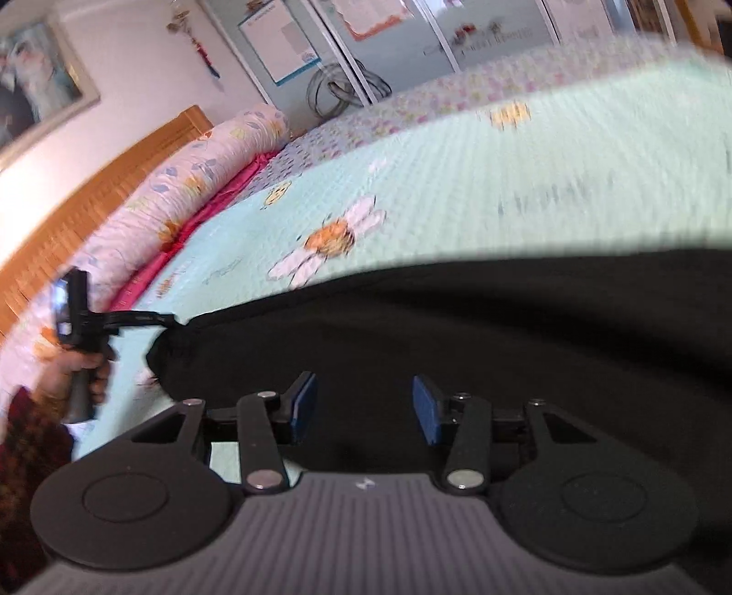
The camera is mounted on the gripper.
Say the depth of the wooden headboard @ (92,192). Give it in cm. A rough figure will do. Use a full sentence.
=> Measured from the camera, the wooden headboard @ (92,192) is 106 cm away.
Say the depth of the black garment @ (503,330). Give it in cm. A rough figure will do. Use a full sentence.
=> Measured from the camera, the black garment @ (503,330) is 19 cm away.
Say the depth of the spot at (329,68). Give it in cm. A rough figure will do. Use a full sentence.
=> Measured from the camera, the spot at (329,68) is 190 cm away.
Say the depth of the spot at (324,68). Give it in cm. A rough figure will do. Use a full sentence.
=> Measured from the camera, the spot at (324,68) is 190 cm away.
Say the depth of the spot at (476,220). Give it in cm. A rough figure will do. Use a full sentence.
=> Measured from the camera, the spot at (476,220) is 32 cm away.
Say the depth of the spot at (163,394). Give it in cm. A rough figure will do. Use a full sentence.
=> Measured from the camera, the spot at (163,394) is 39 cm away.
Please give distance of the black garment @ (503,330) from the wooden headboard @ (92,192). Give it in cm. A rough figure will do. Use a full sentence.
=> The black garment @ (503,330) and the wooden headboard @ (92,192) sit about 162 cm from each other.
